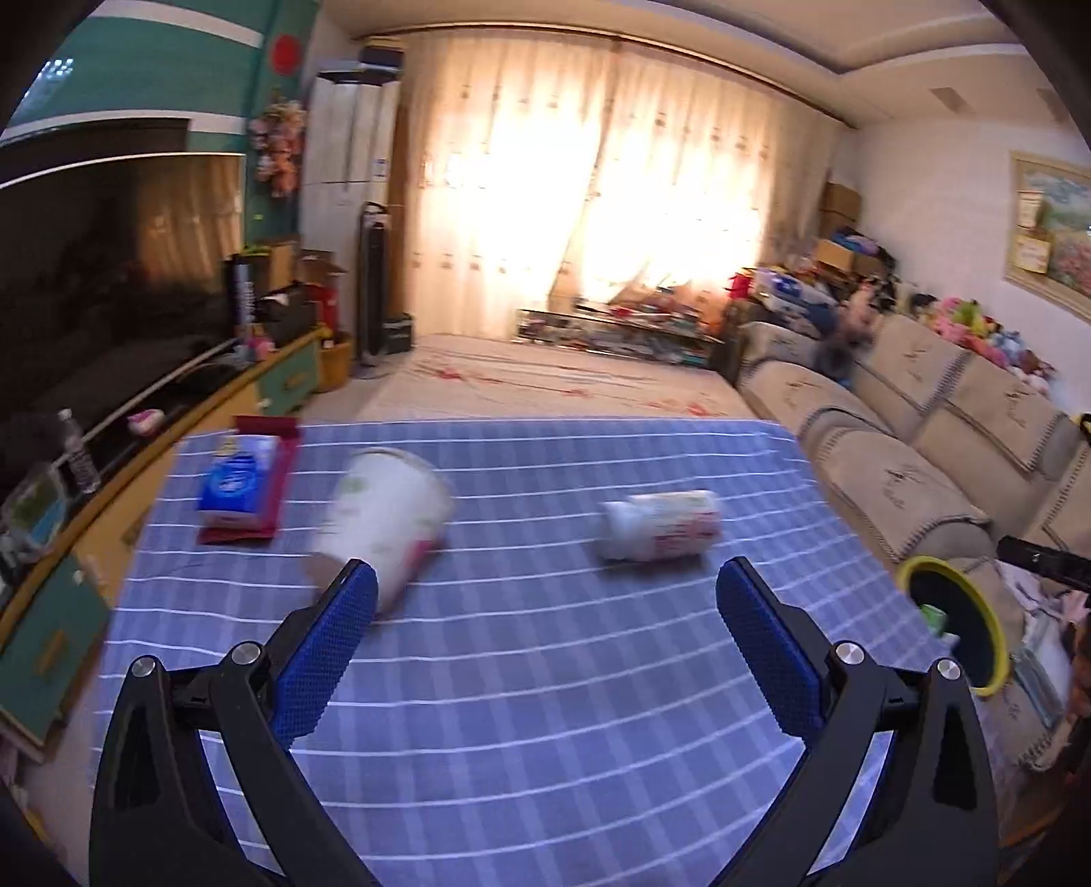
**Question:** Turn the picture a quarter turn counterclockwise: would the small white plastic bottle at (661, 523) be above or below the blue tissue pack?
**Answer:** above

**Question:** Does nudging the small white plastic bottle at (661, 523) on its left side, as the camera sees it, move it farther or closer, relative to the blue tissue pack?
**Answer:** farther

